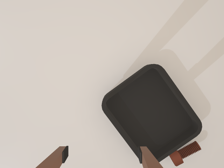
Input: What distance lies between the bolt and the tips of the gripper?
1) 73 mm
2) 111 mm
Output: 2
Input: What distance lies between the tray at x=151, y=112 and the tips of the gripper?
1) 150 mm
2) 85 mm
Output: 2
